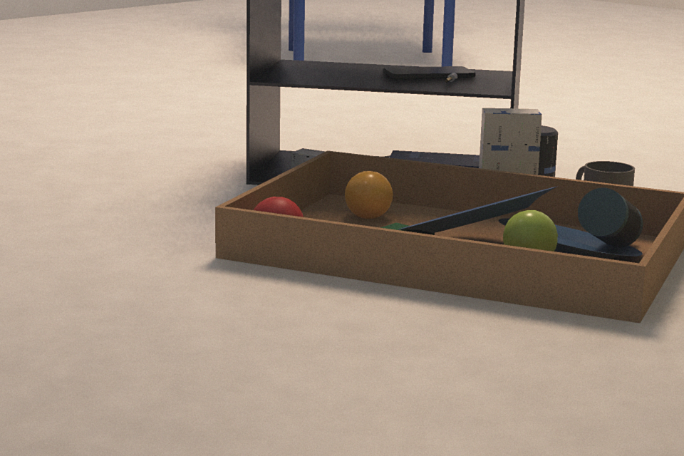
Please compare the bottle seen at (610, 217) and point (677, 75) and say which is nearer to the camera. the bottle seen at (610, 217)
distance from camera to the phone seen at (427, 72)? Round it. 2.3 meters
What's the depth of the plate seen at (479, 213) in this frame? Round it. 1.8 meters
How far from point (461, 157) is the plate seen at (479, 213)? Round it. 0.5 meters
